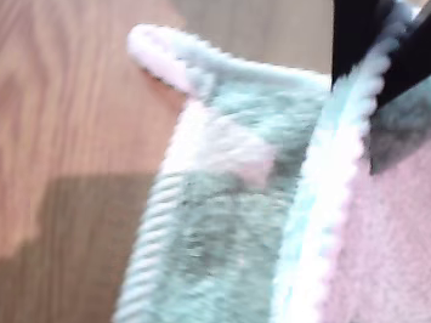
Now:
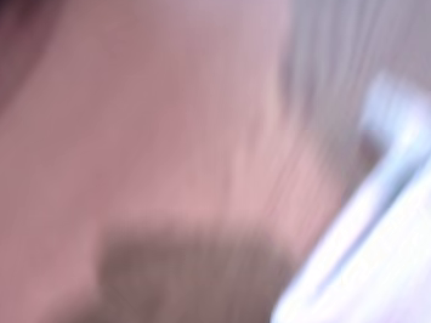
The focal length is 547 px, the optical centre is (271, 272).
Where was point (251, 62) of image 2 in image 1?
out of view
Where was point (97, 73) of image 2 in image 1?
out of view
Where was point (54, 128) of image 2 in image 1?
out of view
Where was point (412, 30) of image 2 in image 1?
out of view
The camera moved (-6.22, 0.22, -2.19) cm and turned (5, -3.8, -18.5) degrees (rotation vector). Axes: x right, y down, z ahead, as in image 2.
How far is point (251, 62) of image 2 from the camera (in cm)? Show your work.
Match in image 1: out of view, so can't triangulate
Depth by eye ≈ 27.9 cm
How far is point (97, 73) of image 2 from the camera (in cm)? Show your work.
Match in image 1: out of view, so can't triangulate
Depth by eye ≈ 28.3 cm
